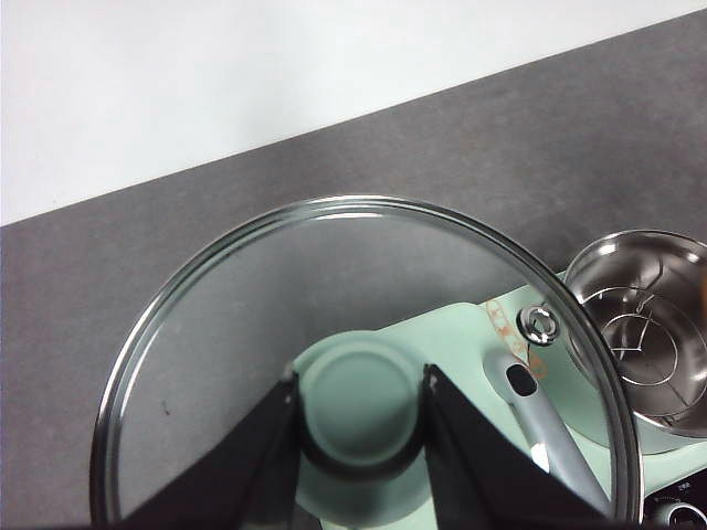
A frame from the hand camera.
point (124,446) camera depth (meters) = 0.148
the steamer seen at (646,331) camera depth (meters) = 0.426
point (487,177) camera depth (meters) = 0.604
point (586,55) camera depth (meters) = 0.701
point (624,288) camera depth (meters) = 0.427
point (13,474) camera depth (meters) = 0.456
